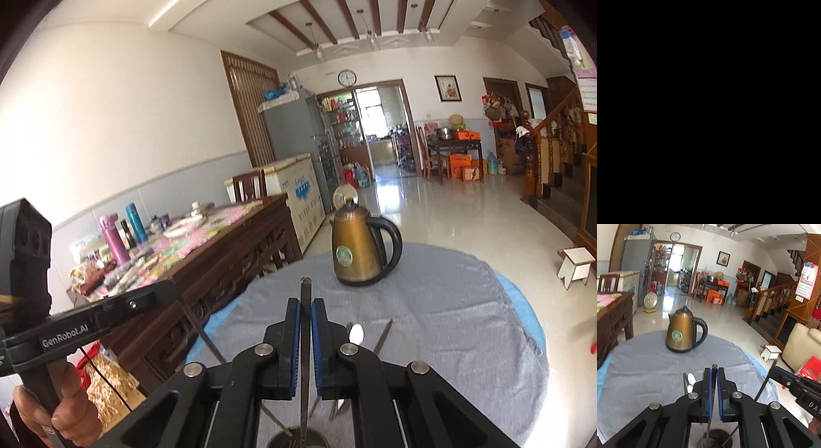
Input: In this picture, how far from the camera is the grey-clothed counter at 641,366 in centimetres? Digits only.
Output: 48.7
Input: depth of the brass kettle at 681,332
(Unit: centimetres) Digits only.
Output: 59.8
Input: If I'm looking through this camera, how far away is the metal cup at 714,445 in centimetres? Digits only.
Output: 22.8
Input: Estimate how far from the lens point 636,341 is. (Unit: centimetres) Digits only.
Output: 62.1
Input: How far do you reckon the grey-clothed counter at 641,366 is from the brass kettle at 681,332 in centimetres? Digits only.
Output: 25.5
Input: How far from the camera would you say point 682,360 is in centimetres? Digits only.
Output: 59.9
